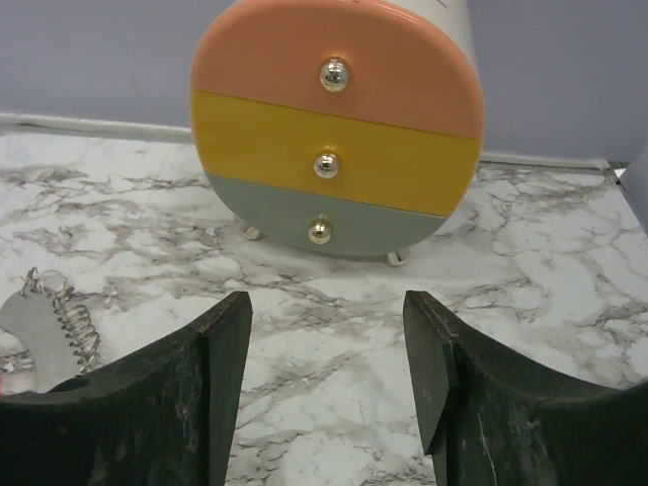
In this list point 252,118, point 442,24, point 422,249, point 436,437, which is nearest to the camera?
point 436,437

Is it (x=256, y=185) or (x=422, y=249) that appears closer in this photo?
(x=256, y=185)

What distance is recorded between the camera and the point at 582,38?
476mm

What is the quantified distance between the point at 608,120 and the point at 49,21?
0.68 m

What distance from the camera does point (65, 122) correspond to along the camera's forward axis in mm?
577

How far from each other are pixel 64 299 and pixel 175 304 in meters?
0.10

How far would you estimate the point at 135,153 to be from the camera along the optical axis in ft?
1.79

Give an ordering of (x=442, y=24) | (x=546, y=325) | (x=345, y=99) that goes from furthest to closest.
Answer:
(x=546, y=325) → (x=345, y=99) → (x=442, y=24)

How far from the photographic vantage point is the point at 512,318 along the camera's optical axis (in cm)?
41.9

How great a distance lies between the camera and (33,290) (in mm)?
409

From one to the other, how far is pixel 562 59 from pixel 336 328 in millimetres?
408

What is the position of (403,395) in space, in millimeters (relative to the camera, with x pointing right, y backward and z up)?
(67, -364, -128)

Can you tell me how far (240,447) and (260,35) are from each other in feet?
0.96

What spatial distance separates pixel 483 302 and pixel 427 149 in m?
0.18

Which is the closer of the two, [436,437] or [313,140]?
[436,437]

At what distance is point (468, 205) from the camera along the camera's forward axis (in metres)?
0.52

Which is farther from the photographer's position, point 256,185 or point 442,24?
point 256,185

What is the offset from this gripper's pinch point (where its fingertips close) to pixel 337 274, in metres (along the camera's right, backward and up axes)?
(0.013, -0.293, -0.013)

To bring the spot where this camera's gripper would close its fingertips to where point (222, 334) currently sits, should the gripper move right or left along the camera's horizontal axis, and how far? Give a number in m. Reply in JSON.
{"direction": "left", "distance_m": 0.028}

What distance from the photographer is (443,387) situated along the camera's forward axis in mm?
97

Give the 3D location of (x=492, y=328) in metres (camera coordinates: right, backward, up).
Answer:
(0.162, -0.411, -0.082)

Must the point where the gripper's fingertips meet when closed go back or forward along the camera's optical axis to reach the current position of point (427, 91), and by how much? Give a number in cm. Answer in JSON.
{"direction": "forward", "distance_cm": 14.3}

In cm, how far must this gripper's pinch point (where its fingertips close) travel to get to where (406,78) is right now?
19.7

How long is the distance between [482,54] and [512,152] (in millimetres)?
162

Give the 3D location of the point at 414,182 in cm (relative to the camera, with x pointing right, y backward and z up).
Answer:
(7.3, -34.9, 4.8)

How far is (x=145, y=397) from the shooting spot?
0.07 metres

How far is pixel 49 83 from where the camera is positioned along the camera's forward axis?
21.64 inches
